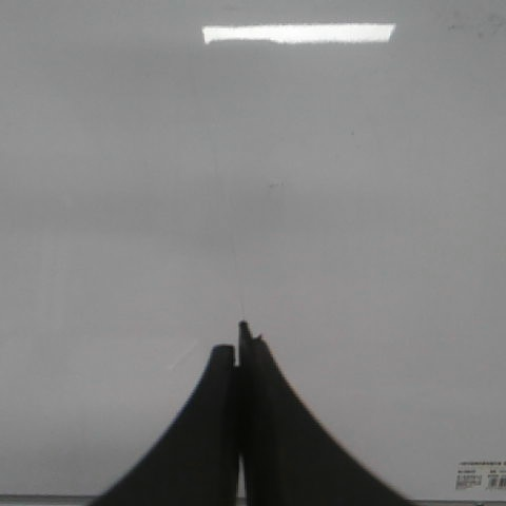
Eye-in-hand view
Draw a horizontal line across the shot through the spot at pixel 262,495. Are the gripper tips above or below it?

In the shot, the gripper tips are above the spot at pixel 262,495.

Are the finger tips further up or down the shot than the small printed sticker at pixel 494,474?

In the shot, the finger tips appear further up.

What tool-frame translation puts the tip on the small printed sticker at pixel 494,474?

18.6cm to the right, 22.2cm down and 20.0cm forward to reach the small printed sticker at pixel 494,474.

